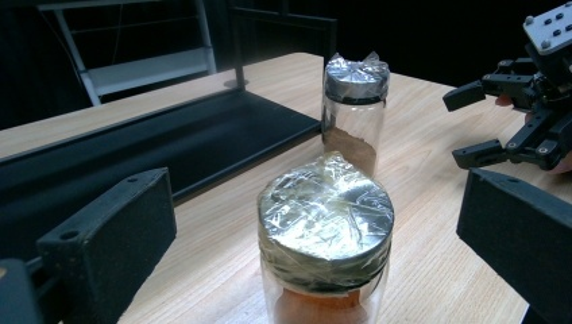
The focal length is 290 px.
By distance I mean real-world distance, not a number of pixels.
| d(the spot at (251, 142), the spot at (193, 245)) | 12 cm |
| lens-to-spot at (15, 141) distance | 32 cm |
| the spot at (207, 57) range from camera | 138 cm |
| depth to the spot at (251, 142) | 28 cm |
| the spot at (62, 168) z-depth | 26 cm |
| viewer distance to the spot at (425, 147) | 27 cm |
| the spot at (193, 245) range from camera | 18 cm |
